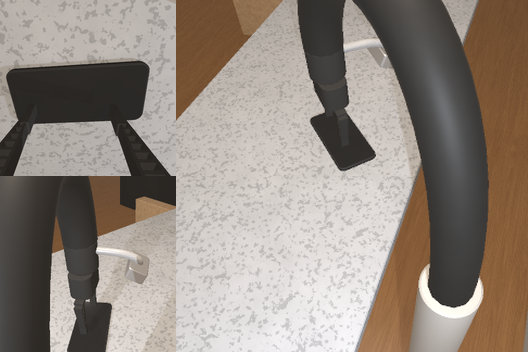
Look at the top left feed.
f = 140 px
Going by the picture from the wrist, should the gripper shift up or shift down to point at the phone?

up

How far does the arm still need to advance before the fingertips are even with the phone, in cm? Just the number.

1.5

How far sideways must you move the gripper to be aligned with the phone, in cm?

0.8 right

